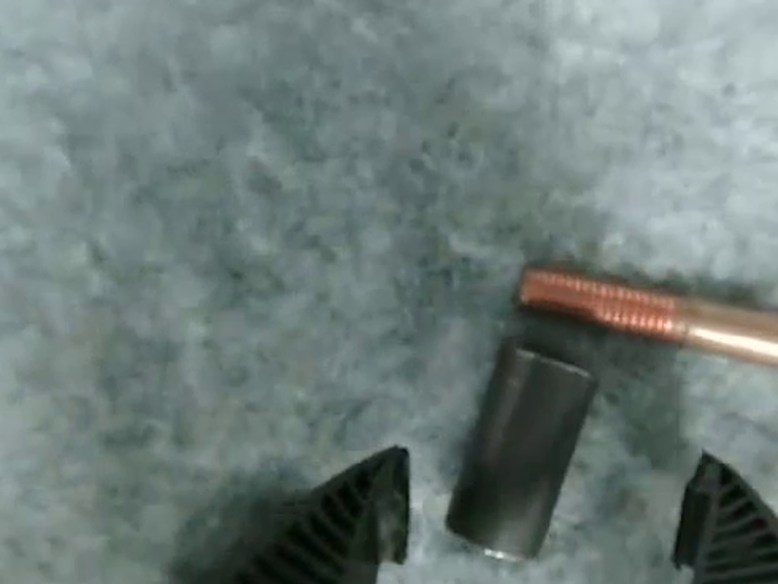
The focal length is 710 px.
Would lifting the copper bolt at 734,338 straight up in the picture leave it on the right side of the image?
yes
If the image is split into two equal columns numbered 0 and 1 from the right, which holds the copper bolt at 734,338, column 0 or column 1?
column 0
